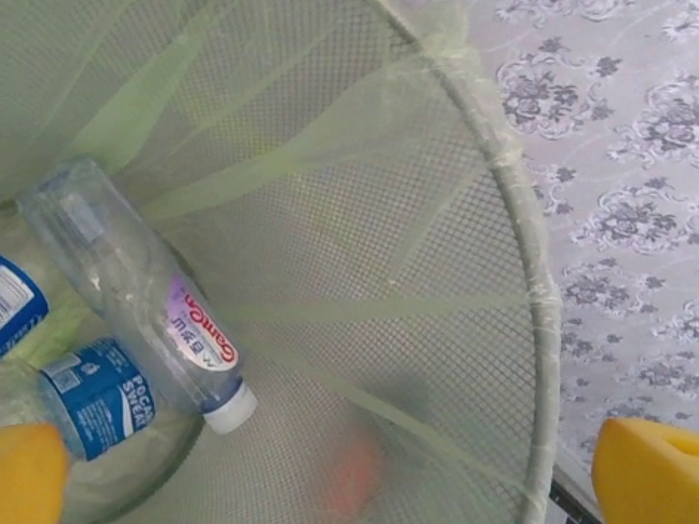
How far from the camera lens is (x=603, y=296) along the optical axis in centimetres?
47.9

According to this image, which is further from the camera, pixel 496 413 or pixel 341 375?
pixel 341 375

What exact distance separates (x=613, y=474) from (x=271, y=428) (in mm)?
273

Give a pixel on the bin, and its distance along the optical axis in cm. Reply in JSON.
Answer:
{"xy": [545, 324], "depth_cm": 22.8}

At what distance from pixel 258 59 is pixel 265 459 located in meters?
0.216

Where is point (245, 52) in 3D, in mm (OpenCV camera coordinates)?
(-44, -88, 238)

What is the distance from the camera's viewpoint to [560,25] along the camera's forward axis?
32.5 cm

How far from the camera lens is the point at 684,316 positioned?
456 mm

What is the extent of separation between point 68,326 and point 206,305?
4.27 inches

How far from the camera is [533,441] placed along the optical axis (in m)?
0.215

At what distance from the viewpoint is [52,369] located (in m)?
0.333

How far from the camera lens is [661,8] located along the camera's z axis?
0.297m

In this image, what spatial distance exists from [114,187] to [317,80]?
160 mm

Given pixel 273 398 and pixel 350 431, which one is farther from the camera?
pixel 273 398

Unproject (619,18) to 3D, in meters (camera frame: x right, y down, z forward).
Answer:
(0.144, -0.130, 0.309)

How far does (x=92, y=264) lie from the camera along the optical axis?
0.320 metres

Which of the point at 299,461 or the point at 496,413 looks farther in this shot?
the point at 299,461

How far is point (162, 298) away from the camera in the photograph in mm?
321
